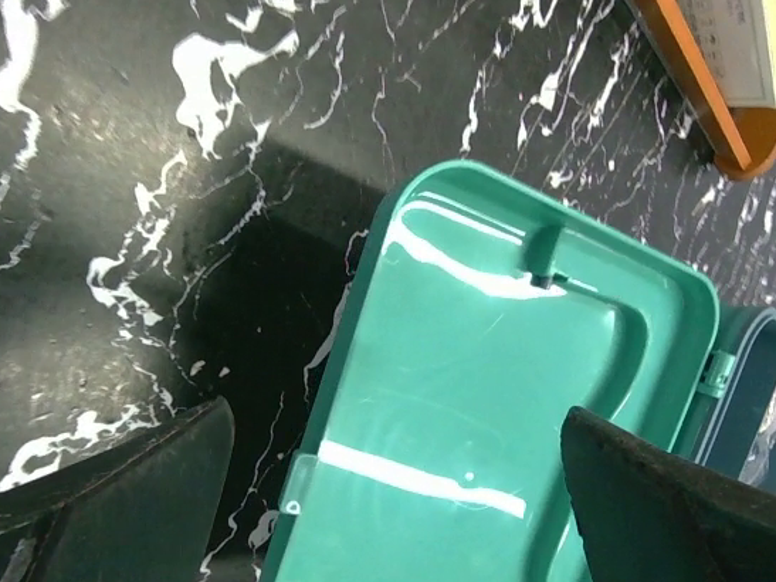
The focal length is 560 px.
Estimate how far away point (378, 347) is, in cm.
18.6
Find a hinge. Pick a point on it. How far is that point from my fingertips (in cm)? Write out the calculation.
Where the fingertips would meet: at (393, 415), depth ≈ 14.9 cm
Hinge: at (719, 362), depth ≈ 22.9 cm
Forward = object depth - fingertip depth = 22.9 - 14.9 = 8.0 cm
Right of the fingertips ≈ 13.5 cm
Down from the fingertips ≈ -1.1 cm
Total distance = √(forward² + right² + down²) = √(8.0² + 13.5² + (-1.1)²) = 15.7 cm
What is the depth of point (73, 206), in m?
0.180
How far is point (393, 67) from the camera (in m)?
0.238
